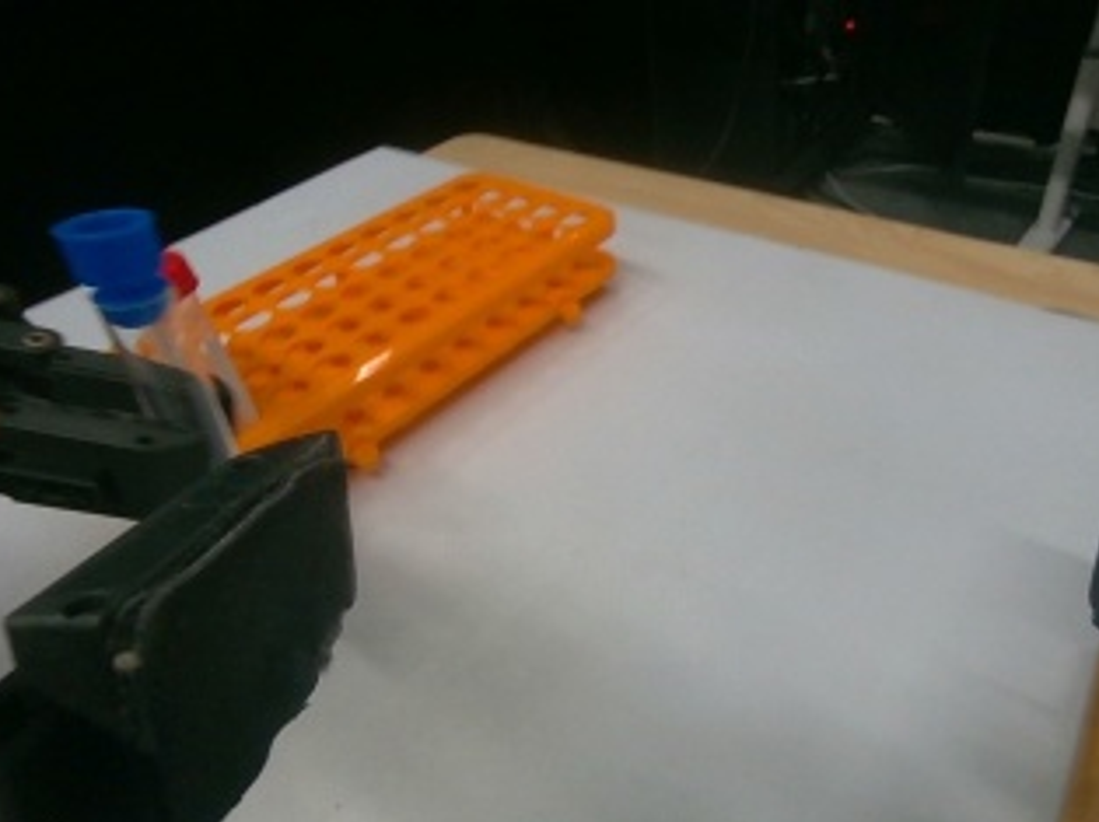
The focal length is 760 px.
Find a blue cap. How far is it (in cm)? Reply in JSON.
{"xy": [110, 250], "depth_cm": 14.7}
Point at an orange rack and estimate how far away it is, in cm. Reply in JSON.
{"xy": [369, 323], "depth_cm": 34.9}
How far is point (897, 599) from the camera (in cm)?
26.9
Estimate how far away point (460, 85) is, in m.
1.53
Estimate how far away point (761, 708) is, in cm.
24.3
